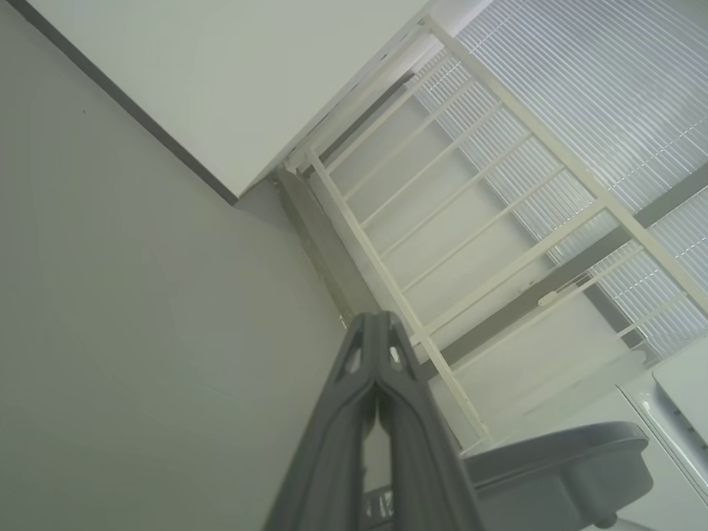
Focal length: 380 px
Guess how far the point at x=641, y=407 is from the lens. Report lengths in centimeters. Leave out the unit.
40.7
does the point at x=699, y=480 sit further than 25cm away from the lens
Yep.
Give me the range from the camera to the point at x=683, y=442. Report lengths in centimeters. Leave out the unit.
38.0
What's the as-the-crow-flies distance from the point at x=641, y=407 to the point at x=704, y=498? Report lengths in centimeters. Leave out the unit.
11.3
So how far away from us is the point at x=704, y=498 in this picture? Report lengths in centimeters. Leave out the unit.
35.6
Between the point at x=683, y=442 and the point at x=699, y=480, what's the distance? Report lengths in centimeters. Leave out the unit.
4.3
